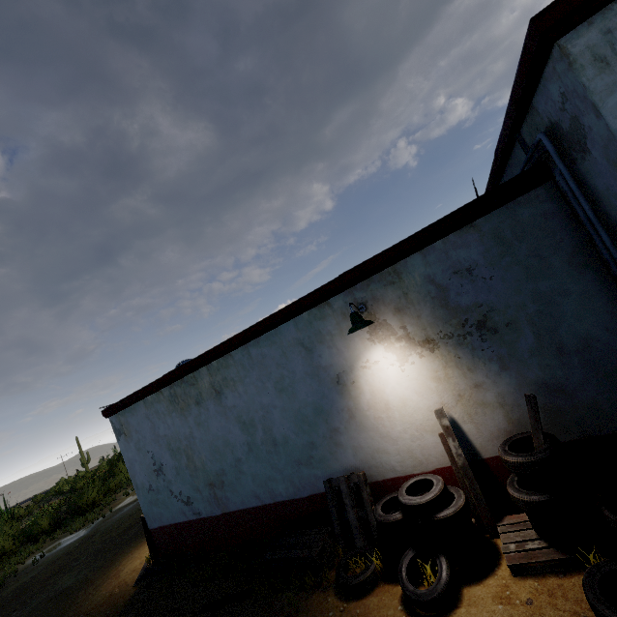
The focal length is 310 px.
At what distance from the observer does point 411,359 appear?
489 centimetres

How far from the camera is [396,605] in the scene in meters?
3.91

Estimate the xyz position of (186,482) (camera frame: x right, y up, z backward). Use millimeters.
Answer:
(-2957, -4200, -7490)

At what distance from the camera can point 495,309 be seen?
432cm

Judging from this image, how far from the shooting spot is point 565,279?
13.0 feet

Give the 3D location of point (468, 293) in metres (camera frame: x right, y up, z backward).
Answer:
(2.31, 0.22, -4.46)

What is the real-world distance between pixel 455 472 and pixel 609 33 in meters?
5.08

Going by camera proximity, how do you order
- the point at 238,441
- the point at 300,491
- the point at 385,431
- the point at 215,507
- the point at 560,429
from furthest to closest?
the point at 215,507 > the point at 238,441 > the point at 300,491 > the point at 385,431 > the point at 560,429

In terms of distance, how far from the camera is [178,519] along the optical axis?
7.74 meters

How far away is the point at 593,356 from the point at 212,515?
7905 mm

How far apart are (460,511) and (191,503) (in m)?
6.28

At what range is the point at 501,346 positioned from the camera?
14.2 feet

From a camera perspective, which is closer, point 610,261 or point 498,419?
point 610,261

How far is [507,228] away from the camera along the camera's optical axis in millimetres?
4182

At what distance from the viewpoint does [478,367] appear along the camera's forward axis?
448 cm

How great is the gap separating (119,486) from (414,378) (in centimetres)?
3309

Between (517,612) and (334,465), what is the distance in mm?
3004

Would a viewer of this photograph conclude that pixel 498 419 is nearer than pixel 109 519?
Yes

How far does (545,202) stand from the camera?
156 inches

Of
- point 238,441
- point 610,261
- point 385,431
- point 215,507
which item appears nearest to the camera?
point 610,261

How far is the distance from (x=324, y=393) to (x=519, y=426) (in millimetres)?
2962

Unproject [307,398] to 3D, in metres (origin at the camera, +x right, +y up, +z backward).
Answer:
(-0.02, -1.69, -5.79)

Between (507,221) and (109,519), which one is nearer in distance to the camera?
(507,221)
